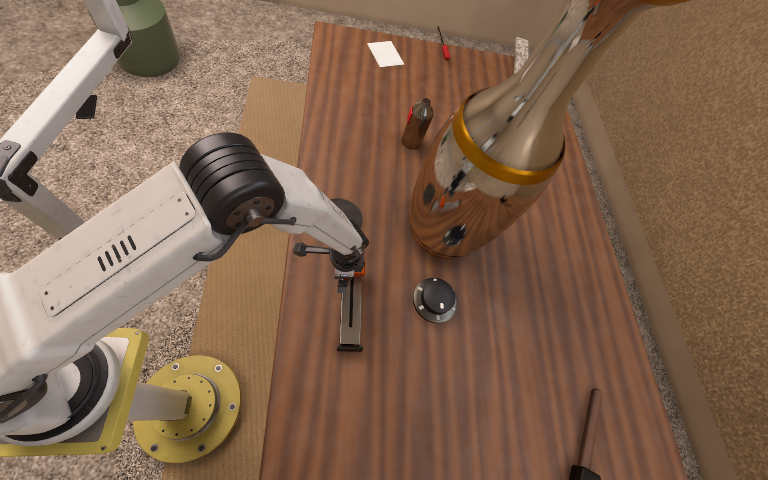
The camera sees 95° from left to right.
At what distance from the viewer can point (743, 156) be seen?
1.47 meters

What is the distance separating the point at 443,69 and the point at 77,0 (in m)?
2.36

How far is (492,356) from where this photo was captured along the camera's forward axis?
2.937 ft

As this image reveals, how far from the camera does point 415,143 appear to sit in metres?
1.12

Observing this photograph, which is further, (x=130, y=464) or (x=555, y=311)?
(x=130, y=464)

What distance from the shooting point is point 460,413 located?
82.1 cm

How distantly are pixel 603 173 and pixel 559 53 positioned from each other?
2.15 meters

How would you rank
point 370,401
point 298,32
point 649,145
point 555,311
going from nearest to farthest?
point 370,401 → point 555,311 → point 649,145 → point 298,32

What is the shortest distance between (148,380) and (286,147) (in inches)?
49.50

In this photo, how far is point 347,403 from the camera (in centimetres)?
78.5

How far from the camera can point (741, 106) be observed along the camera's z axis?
4.875 ft

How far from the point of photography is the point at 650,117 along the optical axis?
1905mm

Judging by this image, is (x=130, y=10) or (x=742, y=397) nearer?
(x=742, y=397)

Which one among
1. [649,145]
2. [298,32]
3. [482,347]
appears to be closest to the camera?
[482,347]

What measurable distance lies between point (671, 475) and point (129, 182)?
88.46 inches

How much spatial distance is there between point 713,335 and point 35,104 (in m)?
2.22

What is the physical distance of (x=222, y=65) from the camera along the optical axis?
213.5 cm

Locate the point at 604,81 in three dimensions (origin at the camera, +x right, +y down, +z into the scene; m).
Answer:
(1.394, -1.002, 2.247)

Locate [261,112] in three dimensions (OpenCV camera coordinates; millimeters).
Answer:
(-699, -728, 2029)

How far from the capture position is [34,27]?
1.99 meters

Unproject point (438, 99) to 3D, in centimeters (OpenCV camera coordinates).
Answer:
(19.5, -50.4, 127.4)

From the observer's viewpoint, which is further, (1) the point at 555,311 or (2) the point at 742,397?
(2) the point at 742,397

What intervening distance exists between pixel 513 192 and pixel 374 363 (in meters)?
0.49
